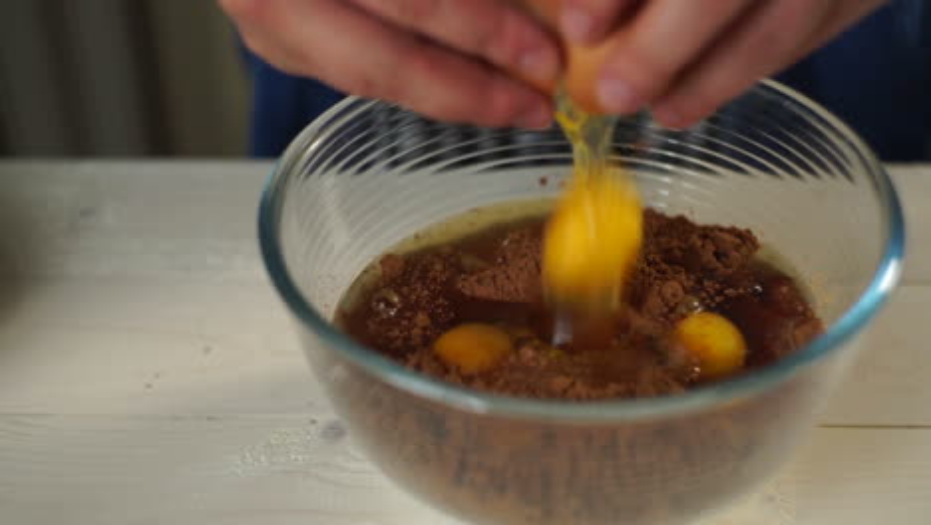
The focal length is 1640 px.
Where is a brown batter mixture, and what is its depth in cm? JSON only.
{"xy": [621, 347], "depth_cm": 54.8}
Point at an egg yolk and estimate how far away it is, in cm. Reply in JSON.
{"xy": [591, 241], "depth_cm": 57.2}
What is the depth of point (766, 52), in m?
0.498
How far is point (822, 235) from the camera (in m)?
0.600
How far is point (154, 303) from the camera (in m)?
0.679
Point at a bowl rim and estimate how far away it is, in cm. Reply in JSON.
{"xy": [581, 408], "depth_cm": 47.0}
